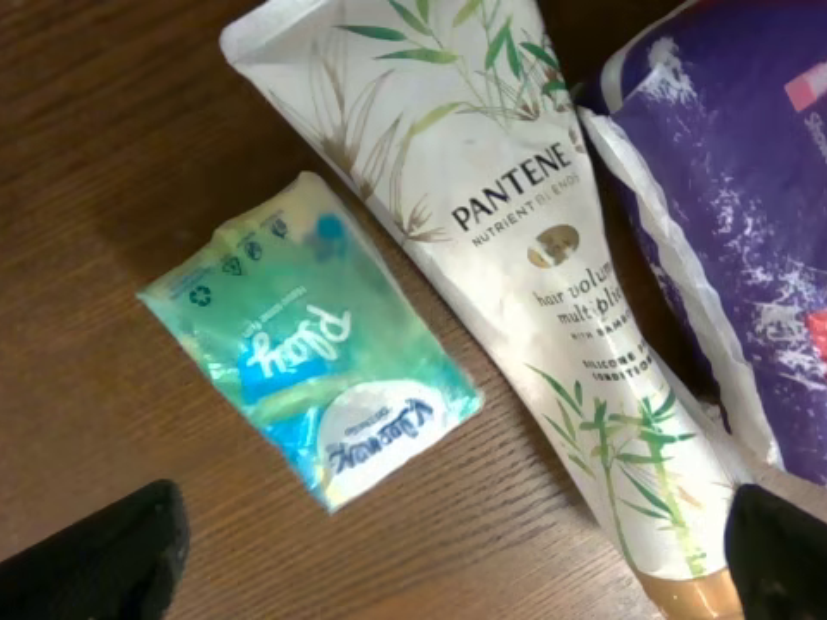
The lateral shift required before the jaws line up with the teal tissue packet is 0.040 metres to the left.
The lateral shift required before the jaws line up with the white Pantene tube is 0.010 metres to the left.
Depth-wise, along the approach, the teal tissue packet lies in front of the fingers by 0.048 metres.
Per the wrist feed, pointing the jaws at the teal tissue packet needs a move up.
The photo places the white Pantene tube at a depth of 0.133 metres.
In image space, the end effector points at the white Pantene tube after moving up.
